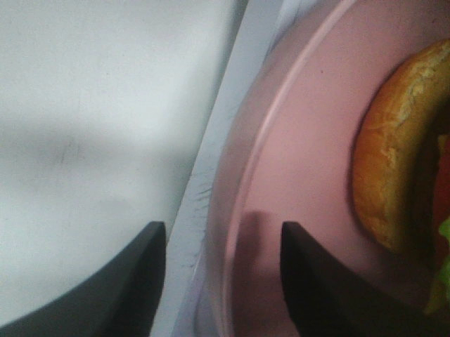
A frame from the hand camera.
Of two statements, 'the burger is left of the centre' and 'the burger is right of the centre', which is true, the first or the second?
the second

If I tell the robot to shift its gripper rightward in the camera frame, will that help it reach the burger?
yes

